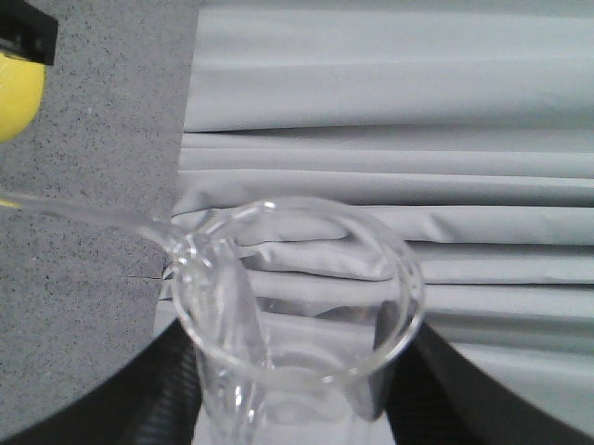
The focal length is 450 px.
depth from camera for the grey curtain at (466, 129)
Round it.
~59 cm
